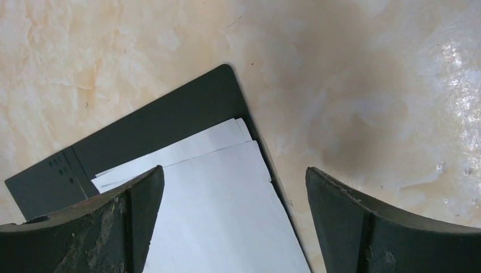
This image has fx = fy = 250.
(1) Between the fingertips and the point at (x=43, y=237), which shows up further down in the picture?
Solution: The point at (x=43, y=237)
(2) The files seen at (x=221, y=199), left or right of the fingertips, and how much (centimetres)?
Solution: Left: 1.2 centimetres
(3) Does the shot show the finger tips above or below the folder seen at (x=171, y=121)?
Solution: Below
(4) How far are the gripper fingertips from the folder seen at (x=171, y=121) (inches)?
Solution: Approximately 3.4 inches
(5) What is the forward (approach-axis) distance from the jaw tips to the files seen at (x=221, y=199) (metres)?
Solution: Approximately 0.013 metres
